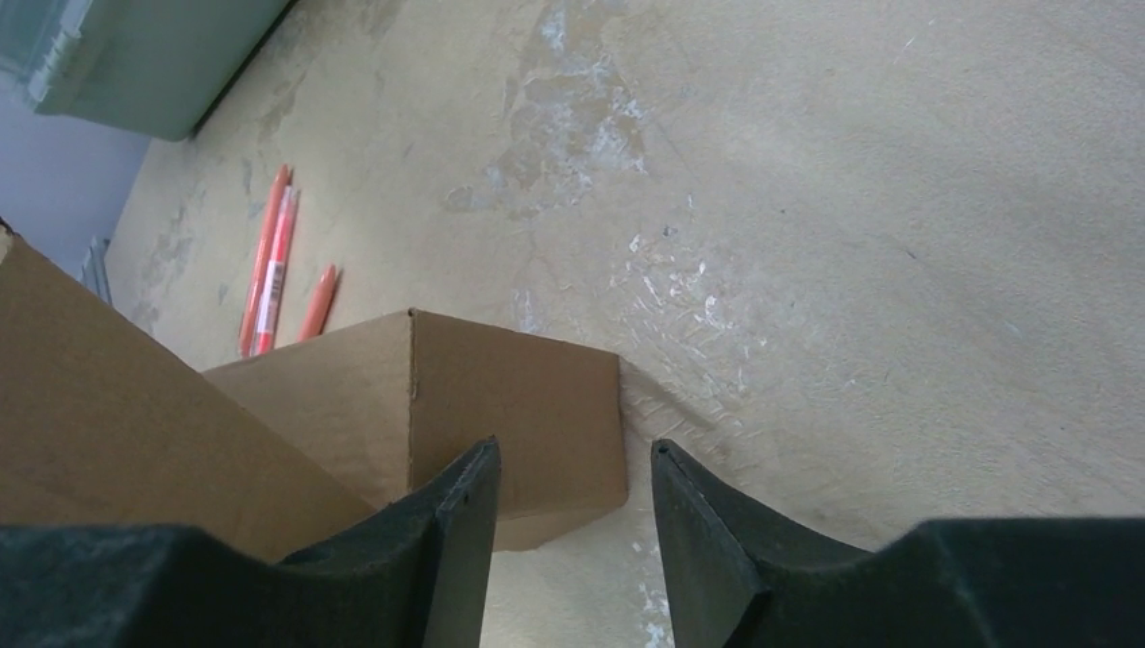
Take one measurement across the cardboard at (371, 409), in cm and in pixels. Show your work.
True size ~ 14.4 cm
Edges: (206, 373), (623, 466)
Size in the image = sqrt((623 - 206)**2 + (466 - 373)**2) = 427 px
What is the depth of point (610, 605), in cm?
20.0
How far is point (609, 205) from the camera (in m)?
0.231
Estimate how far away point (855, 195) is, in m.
0.174
